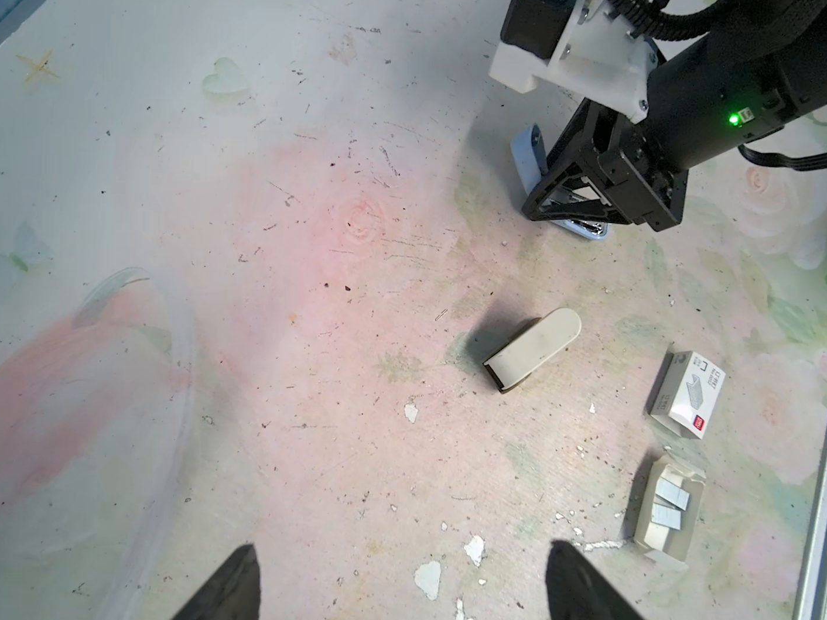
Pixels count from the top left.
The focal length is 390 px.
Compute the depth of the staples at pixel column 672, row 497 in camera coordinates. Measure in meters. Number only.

0.282

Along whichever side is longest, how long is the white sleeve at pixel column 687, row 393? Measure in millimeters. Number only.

59

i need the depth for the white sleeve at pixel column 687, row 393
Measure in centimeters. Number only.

28.9

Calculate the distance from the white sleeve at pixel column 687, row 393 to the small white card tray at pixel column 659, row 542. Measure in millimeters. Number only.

100

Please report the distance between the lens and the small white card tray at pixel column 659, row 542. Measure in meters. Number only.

0.272

